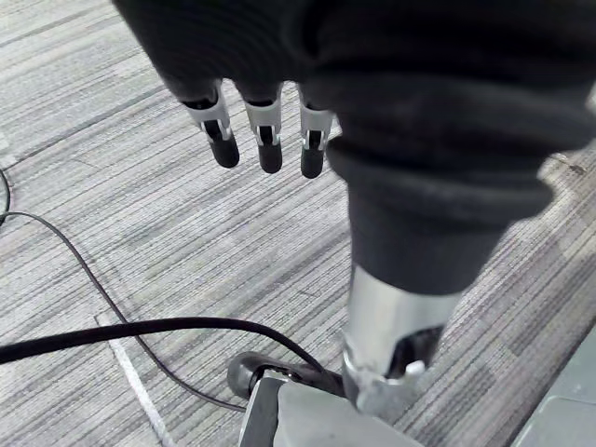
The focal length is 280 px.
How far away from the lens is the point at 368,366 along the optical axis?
0.359 feet

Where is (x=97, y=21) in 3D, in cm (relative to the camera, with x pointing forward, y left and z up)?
(57.2, 42.4, 43.3)

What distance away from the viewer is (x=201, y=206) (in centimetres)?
46.3

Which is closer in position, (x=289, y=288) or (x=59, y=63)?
(x=289, y=288)

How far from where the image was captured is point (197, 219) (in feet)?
1.491

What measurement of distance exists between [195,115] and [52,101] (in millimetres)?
592

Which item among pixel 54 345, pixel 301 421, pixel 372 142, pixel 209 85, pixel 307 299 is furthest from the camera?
pixel 307 299

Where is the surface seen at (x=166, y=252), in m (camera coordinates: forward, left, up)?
(0.433, 0.212, -0.030)

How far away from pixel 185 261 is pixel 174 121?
266 mm

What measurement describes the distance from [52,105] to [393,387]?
68.8cm

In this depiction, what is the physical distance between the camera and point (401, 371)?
10.6cm

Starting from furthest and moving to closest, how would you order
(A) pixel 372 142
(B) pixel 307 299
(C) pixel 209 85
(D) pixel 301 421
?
(B) pixel 307 299 → (D) pixel 301 421 → (C) pixel 209 85 → (A) pixel 372 142

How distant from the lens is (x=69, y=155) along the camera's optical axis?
47.3 cm

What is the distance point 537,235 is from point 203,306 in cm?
56.5

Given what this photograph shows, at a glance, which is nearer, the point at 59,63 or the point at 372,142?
the point at 372,142

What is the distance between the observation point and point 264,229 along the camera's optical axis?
1.495 feet

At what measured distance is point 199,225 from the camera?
1.478 feet

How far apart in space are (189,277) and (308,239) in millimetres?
190

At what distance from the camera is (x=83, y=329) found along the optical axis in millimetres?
397

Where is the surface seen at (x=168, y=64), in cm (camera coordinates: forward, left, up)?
(6.1, 3.0, 3.6)

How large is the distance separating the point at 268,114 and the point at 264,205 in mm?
332

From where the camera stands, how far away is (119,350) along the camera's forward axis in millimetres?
384

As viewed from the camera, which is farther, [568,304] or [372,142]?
[568,304]
